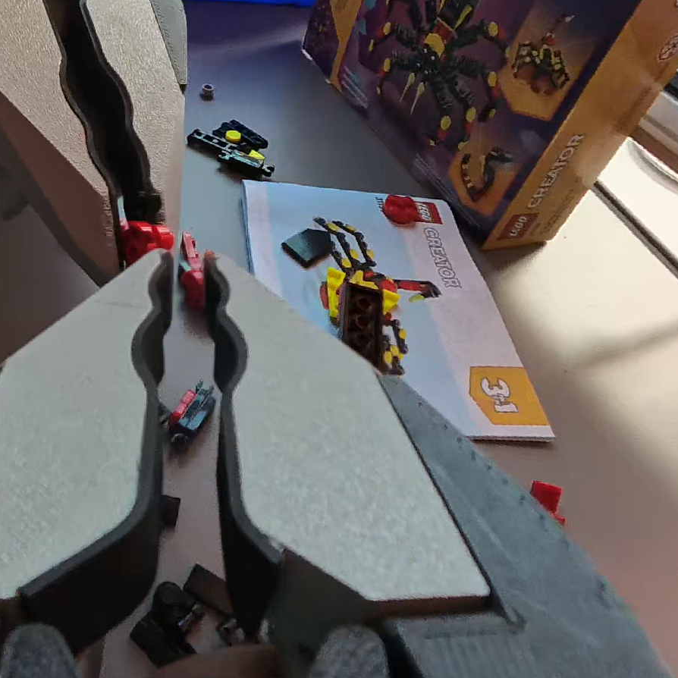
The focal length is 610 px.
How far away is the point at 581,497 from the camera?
0.779 feet

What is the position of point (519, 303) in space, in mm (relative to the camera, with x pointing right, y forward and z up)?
(73, 296, 17)

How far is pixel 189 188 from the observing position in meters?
0.281

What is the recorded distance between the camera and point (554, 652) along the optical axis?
0.068 metres

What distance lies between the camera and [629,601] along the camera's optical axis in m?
0.217

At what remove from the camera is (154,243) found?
14.8 cm

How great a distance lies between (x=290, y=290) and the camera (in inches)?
10.03

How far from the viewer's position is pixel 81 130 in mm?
148

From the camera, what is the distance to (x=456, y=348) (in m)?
0.263

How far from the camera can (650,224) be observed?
1.187 feet
